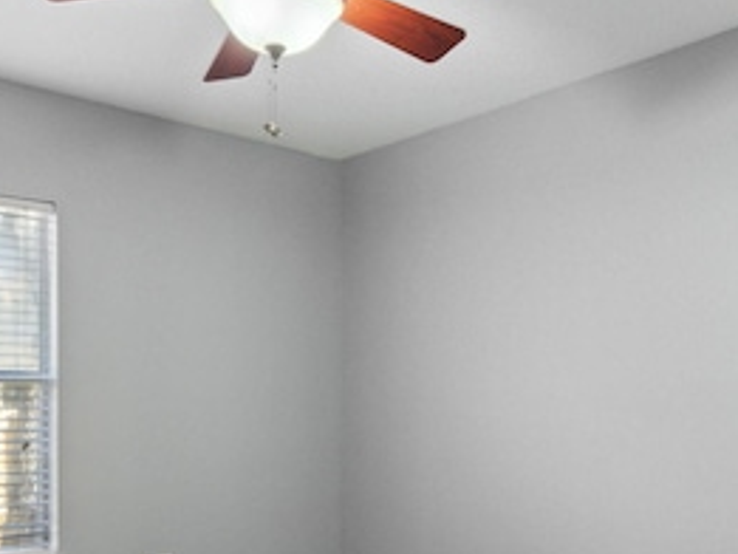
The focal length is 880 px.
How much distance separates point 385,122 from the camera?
4283mm

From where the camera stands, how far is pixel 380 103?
4000 mm

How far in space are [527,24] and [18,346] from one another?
2330 mm

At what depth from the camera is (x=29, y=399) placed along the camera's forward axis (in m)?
3.59

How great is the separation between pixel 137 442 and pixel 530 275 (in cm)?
190

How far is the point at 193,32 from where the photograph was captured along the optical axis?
3228 mm

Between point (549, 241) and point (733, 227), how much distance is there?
79 cm

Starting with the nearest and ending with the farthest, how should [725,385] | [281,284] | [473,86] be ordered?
[725,385] < [473,86] < [281,284]

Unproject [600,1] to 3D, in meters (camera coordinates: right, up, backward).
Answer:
(0.75, 0.88, -3.10)

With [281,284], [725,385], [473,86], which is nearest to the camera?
[725,385]

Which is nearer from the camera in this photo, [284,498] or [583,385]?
[583,385]

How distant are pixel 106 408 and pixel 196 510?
67 centimetres

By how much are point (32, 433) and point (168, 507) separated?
718mm

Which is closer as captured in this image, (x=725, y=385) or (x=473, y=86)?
(x=725, y=385)

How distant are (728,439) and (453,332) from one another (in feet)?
4.55

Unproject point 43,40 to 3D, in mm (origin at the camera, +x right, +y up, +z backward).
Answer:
(-1183, 837, -3278)

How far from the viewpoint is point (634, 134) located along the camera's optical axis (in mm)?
3627

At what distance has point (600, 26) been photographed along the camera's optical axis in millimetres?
3290

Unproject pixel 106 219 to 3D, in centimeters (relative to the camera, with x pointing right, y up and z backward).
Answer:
(-117, 24, -390)

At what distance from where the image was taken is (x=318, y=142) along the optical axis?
4.57m

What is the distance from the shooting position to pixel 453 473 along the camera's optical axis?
4.10m

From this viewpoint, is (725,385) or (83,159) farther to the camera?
(83,159)

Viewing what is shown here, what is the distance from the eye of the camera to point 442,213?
433 cm
